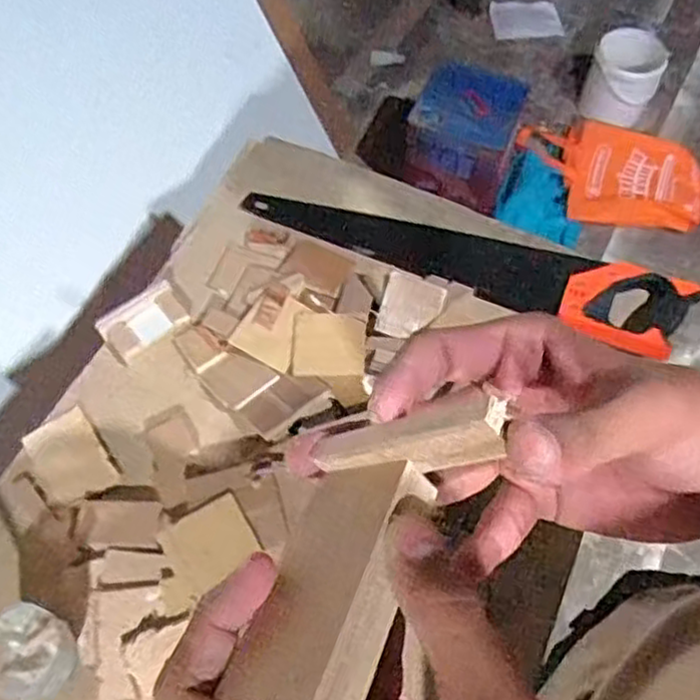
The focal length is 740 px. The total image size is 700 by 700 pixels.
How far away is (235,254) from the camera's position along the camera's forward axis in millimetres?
845

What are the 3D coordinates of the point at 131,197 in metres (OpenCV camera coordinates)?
(-0.391, -0.274, 1.318)

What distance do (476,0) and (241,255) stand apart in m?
1.72

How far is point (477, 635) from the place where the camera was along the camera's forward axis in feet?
0.66

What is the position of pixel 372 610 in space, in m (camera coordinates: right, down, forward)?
(0.006, 0.075, 0.211)

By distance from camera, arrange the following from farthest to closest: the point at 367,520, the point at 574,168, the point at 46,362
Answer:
the point at 574,168
the point at 46,362
the point at 367,520

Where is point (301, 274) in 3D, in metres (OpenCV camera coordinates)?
(-0.054, -0.084, 0.821)

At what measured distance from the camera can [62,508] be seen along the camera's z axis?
0.69 metres

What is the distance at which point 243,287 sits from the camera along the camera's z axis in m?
0.82

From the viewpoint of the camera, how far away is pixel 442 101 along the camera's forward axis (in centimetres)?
173.3

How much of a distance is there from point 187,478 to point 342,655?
513 mm

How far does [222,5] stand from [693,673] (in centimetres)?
129.5

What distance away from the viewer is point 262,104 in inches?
55.97

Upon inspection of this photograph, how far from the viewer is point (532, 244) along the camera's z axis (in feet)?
2.85

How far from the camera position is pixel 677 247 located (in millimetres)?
1830

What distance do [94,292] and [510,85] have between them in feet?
4.01

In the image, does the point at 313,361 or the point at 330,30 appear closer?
the point at 313,361

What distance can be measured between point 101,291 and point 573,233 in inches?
46.18

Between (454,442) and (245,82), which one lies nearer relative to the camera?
(454,442)

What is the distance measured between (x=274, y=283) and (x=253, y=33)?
0.76 metres

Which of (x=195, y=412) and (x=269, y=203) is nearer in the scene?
(x=195, y=412)

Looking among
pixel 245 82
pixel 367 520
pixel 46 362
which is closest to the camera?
pixel 367 520

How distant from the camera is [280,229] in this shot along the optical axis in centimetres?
85.7
